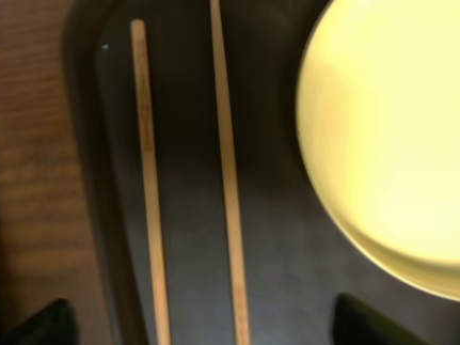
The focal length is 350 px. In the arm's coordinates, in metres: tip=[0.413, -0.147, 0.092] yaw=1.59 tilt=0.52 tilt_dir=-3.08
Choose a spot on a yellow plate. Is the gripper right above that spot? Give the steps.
Yellow plate: pixel (416, 87)
Spot straight below the gripper: (200, 264)
Offset right in the picture ≈ 0.117 m
Offset up in the picture ≈ 0.099 m
Picture right, in the arm's axes = (cos(yaw), sin(yaw)) = (cos(1.59), sin(1.59)) = (-0.019, 1.000)
Picture up, in the arm's axes = (-sin(yaw), cos(yaw)) = (-1.000, -0.019)
Move = offset right * picture right + offset up * picture up = 0.117 * (-0.019, 1.000) + 0.099 * (-1.000, -0.019) = (-0.101, 0.115) m
Target = tip + move = (0.413, -0.147) + (-0.101, 0.115) = (0.312, -0.032) m
Length of the move = sqrt((-0.101)^2 + 0.115^2) = 0.153 m
Lined up (within 0.02 m)? 0.153 >= 0.02, so no
